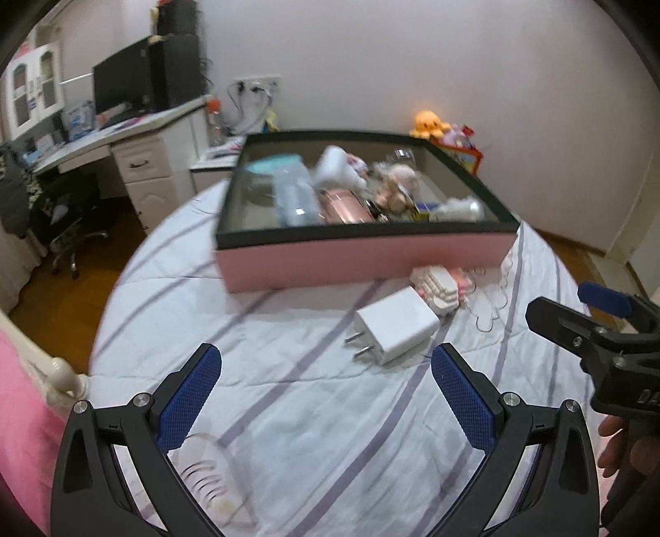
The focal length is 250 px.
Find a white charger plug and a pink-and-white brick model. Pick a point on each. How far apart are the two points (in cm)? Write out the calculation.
White charger plug: pixel (396, 326), depth ≈ 16.2 cm
Pink-and-white brick model: pixel (439, 287), depth ≈ 18.2 cm
Offset across the image ≈ 4.8 cm
Depth offset = 18.2 - 16.2 = 2.0 cm
Straight-line distance = √(offset across the image² + depth offset²) = √(4.8² + 2.0²) = 5.2 cm
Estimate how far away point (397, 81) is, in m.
0.976
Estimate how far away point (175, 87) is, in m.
0.763
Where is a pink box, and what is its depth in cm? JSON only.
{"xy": [363, 258], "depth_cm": 19.3}
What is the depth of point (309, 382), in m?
0.151
